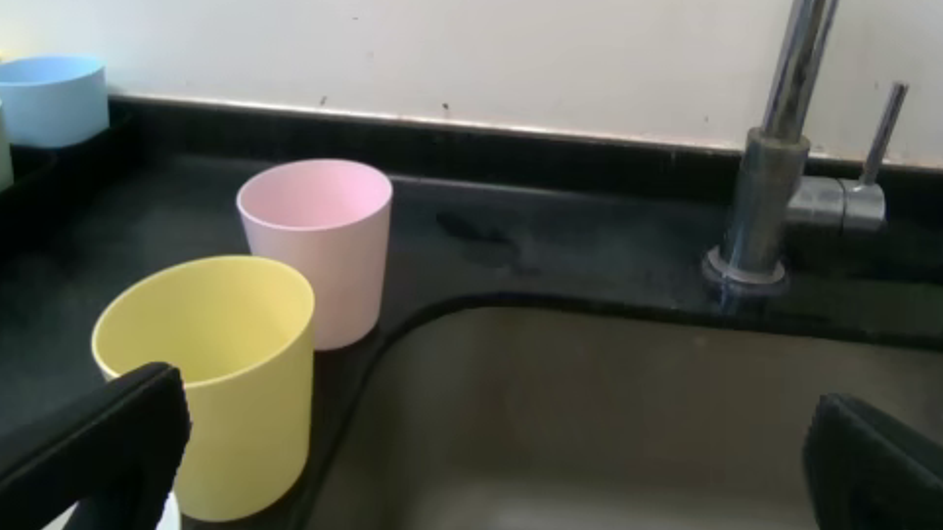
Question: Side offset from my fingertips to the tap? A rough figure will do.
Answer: Right 168 mm

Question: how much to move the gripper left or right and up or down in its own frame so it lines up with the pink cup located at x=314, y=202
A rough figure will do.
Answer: Left 108 mm; down 102 mm

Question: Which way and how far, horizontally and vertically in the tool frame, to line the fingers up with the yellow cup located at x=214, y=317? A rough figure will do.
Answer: Left 127 mm; down 106 mm

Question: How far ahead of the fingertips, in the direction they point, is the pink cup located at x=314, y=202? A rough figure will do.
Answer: 243 mm

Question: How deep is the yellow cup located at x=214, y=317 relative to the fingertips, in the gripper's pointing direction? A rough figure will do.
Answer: 148 mm

